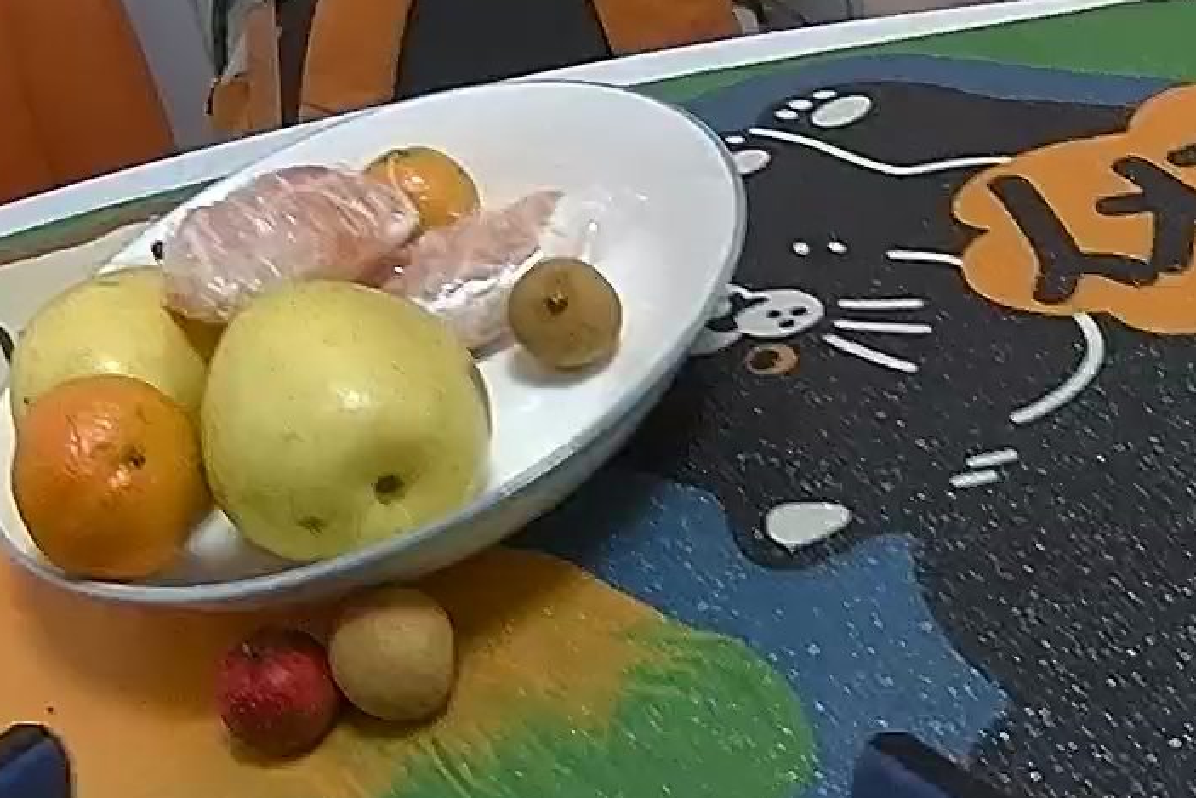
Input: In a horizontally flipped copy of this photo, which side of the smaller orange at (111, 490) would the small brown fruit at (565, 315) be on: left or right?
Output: Left.
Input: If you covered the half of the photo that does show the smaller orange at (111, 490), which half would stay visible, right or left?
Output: Right.
